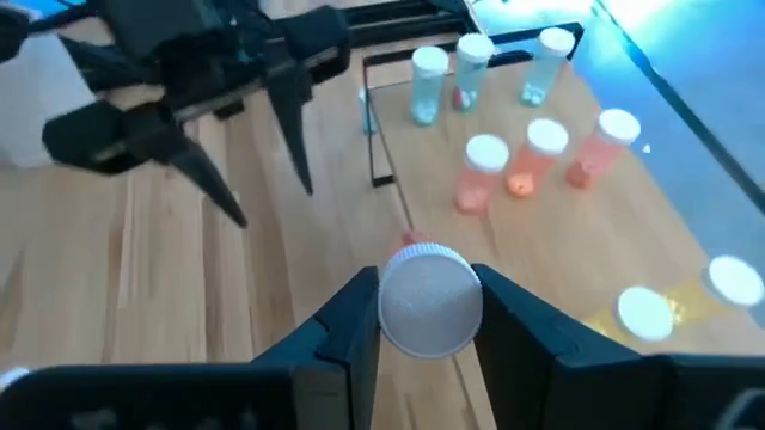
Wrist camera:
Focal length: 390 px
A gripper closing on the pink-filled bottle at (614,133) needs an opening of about 2 cm.
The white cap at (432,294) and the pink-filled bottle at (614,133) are 22 cm apart.
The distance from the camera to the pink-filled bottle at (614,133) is 25 cm.
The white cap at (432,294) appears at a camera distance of 9 cm.
